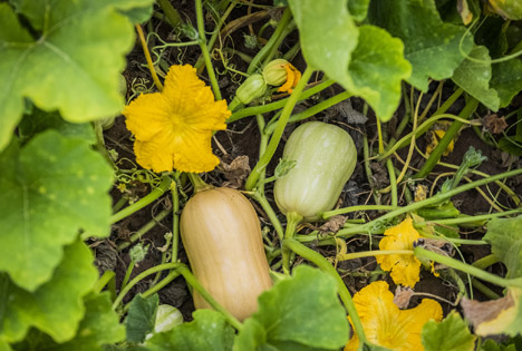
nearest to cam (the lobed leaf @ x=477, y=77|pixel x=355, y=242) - The lobed leaf @ x=477, y=77.
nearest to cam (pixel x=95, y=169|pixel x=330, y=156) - Pixel x=95, y=169.
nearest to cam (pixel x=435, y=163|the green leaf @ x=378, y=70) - The green leaf @ x=378, y=70.
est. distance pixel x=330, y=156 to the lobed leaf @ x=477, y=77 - 0.27 m.
